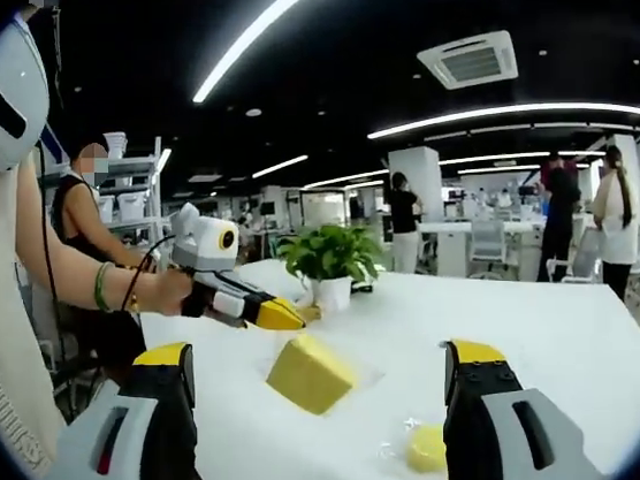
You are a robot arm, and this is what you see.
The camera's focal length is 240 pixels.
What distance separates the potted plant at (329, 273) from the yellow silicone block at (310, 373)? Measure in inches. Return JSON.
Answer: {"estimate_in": 24}
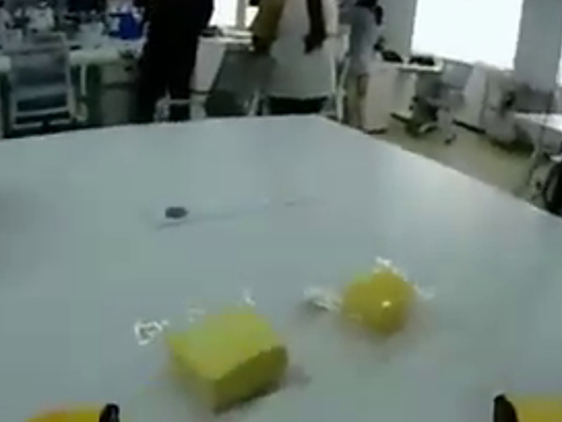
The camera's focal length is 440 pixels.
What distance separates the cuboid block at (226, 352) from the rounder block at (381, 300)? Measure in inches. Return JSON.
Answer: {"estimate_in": 7}
